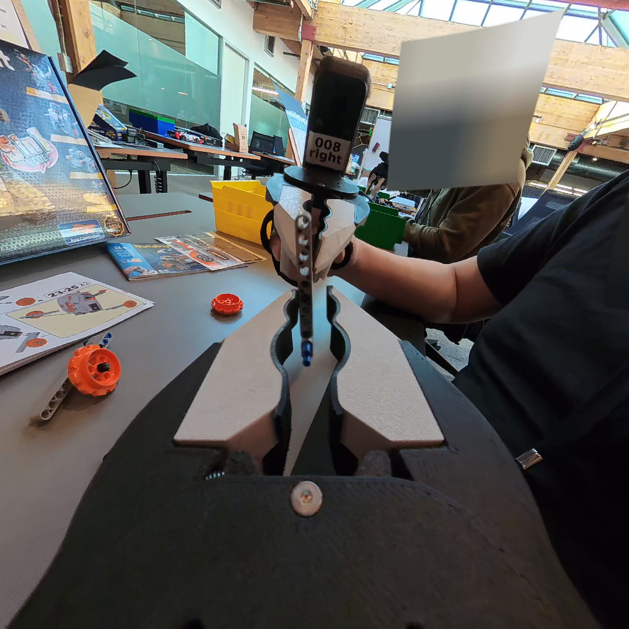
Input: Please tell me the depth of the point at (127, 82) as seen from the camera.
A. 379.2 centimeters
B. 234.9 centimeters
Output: A
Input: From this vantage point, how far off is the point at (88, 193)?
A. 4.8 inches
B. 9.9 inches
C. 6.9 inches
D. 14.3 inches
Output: D
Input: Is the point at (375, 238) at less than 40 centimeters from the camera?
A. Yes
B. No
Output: B
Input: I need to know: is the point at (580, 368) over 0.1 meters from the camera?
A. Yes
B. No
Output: A
